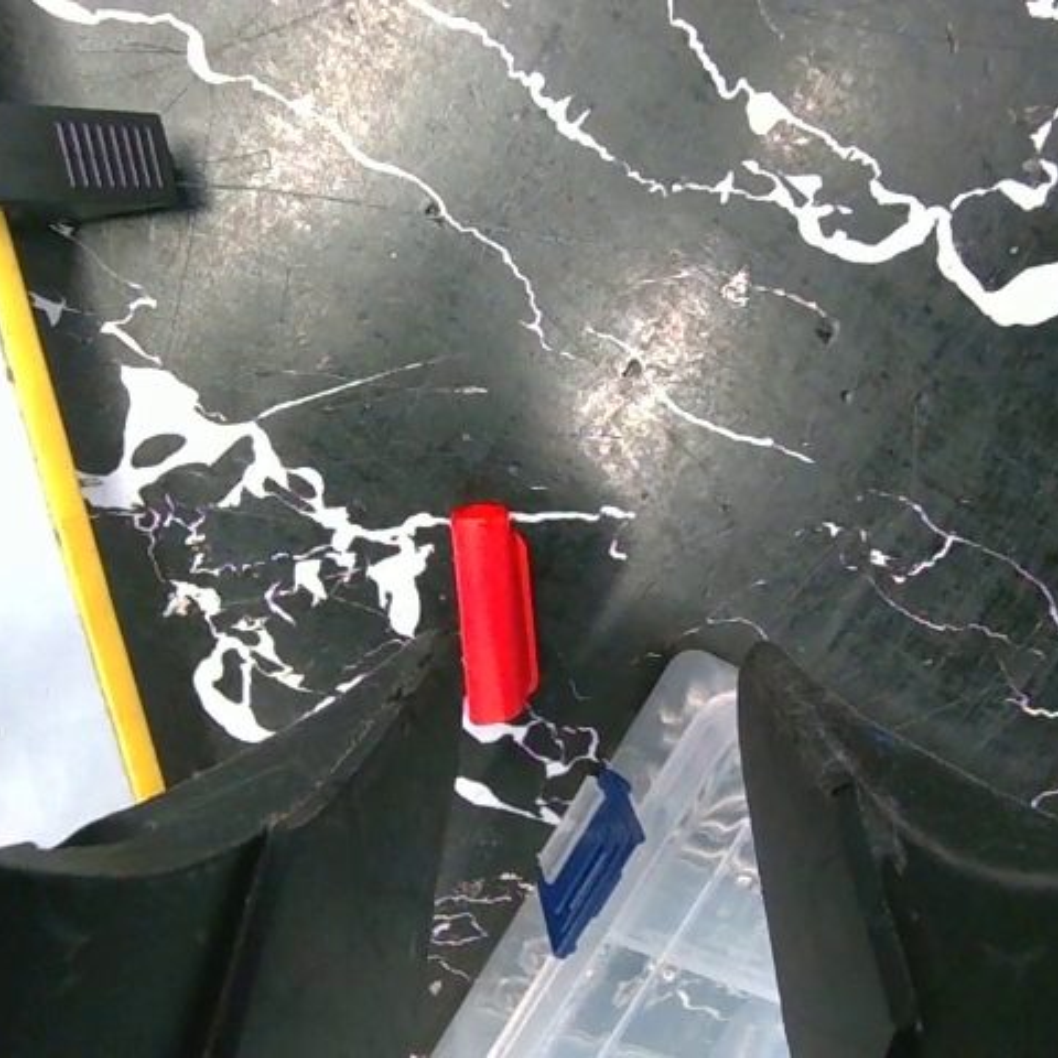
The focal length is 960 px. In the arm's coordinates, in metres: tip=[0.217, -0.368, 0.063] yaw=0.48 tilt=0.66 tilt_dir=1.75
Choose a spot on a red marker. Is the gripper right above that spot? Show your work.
Red marker: at (488, 545)
Going straight down, the gripper lands at: (550, 575)
Offset right in the picture ~ -0.013 m
Offset up in the picture ~ 0.009 m
Picture right, in the arm's axes = (cos(yaw), sin(yaw)) = (cos(0.48), sin(0.48)) = (0.887, 0.462)
Picture up, in the arm's axes = (-sin(yaw), cos(yaw)) = (-0.462, 0.887)
Move = offset right * picture right + offset up * picture up = -0.013 * (0.887, 0.462) + 0.009 * (-0.462, 0.887) = (-0.016, 0.002) m
Target = tip + move = (0.217, -0.368) + (-0.016, 0.002) = (0.201, -0.366) m
Length of the move = sqrt((-0.016)**2 + 0.002**2) = 0.016 m
Lined up (within 0.02 m)? 0.016 < 0.02, so yes
